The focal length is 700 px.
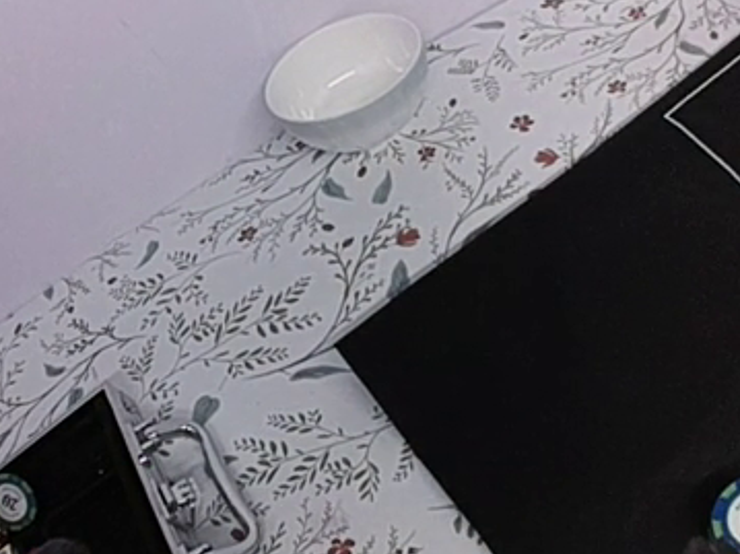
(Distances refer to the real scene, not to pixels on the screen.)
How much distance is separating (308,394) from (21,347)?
0.281 meters

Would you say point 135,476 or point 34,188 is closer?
point 135,476

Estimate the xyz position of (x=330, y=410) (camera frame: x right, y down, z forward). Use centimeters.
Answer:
(-2.3, 7.7, 40.0)

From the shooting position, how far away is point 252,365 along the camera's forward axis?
439mm

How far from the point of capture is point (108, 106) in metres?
0.486

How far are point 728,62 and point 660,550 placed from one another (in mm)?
322

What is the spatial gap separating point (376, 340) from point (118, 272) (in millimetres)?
255

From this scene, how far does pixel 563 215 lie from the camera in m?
0.403

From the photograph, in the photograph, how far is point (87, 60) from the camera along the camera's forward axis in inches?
18.02

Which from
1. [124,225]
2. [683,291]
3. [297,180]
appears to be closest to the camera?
[683,291]

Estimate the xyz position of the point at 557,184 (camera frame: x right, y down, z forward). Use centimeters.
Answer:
(11.4, -5.6, 41.5)

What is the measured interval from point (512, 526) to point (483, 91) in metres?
0.321

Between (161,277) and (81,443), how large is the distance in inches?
5.91

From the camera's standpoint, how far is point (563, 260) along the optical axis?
0.387m

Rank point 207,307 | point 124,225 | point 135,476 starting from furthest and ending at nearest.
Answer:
1. point 124,225
2. point 207,307
3. point 135,476

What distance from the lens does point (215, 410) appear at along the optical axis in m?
0.428

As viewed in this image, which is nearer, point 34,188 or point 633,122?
point 633,122

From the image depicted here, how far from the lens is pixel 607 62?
0.480 metres

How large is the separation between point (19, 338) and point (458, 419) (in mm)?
386

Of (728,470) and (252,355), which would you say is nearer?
(728,470)

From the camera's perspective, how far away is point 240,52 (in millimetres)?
504

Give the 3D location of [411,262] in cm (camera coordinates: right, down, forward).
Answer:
(2.6, -0.9, 44.2)

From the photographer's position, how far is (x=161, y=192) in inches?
21.90
